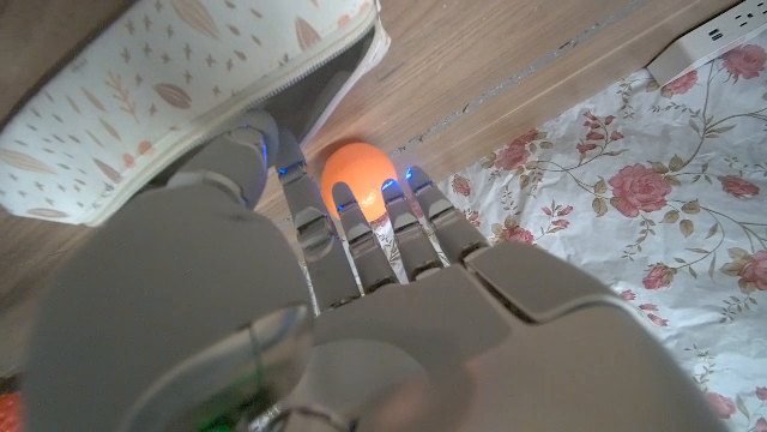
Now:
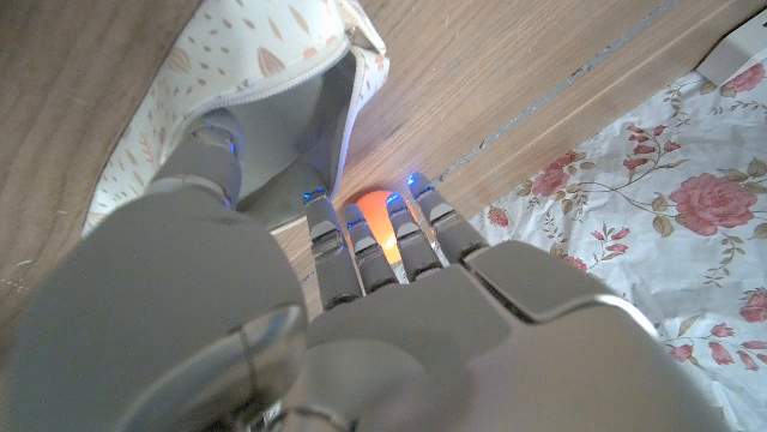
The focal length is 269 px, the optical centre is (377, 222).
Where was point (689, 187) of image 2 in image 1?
[625, 174]
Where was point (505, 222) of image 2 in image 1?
[467, 192]
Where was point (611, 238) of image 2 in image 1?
[557, 214]
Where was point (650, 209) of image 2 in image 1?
[592, 190]
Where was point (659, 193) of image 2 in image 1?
[601, 177]
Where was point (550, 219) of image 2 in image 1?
[508, 192]
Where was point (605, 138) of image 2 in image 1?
[565, 121]
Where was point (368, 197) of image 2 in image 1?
[345, 150]
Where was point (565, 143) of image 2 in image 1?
[530, 121]
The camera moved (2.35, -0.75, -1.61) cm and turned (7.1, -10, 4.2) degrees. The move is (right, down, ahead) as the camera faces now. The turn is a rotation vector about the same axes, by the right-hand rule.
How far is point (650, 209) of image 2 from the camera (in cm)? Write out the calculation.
Match in image 1: (592, 190)
Lens distortion: small
With the camera's turn undone = (592, 190) rotated by (-7.1, 10, -4.2) degrees = (677, 201)
Parallax in x = 677 - 650 = 27 px
Pixels from centre = 677 - 377 = 300 px
Depth = (focal length * move right - pixels from centre * move ahead) / parallax = (269 * 2.35 - 300 * (-1.61)) / 27 = (632.15 - (-483)) / 27 = 1115.15 / 27 = 41.3 cm
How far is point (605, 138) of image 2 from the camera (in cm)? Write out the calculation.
Match in image 1: (565, 121)
Lens distortion: small, but non-square pixels can throw off triangulation
Estimated depth ~ 47.2 cm
